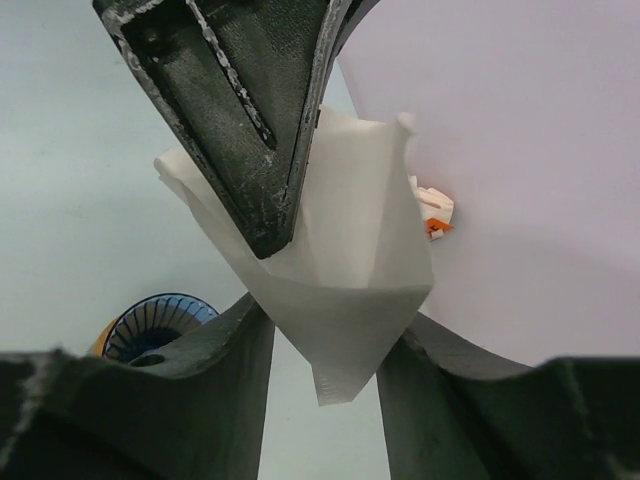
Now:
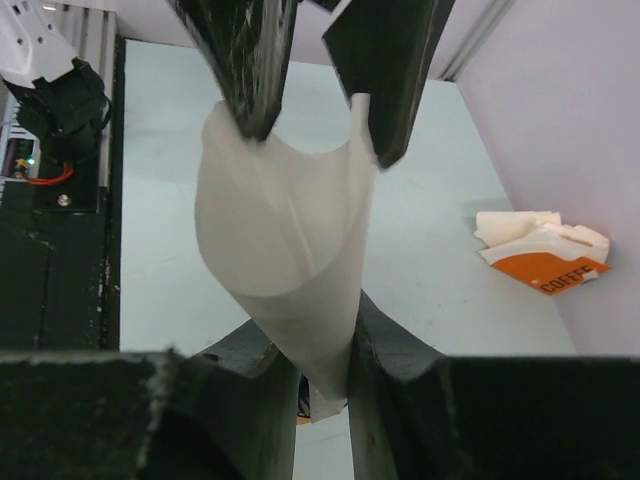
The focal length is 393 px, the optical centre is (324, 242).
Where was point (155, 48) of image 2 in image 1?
out of view
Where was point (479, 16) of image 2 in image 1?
out of view
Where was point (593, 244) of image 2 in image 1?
[441, 206]
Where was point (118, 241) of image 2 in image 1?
out of view
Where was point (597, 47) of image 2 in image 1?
[453, 18]
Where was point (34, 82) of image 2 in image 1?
out of view
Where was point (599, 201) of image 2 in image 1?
[447, 166]
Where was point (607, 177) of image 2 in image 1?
[455, 145]
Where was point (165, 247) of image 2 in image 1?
out of view
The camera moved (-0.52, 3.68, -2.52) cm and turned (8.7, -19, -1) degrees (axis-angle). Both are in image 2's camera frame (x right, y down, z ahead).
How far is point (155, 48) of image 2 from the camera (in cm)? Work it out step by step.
In image 1: out of view, so can't triangulate
Depth ≈ 68.7 cm
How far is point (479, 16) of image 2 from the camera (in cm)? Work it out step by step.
In image 1: out of view, so can't triangulate
Depth ≈ 83.0 cm
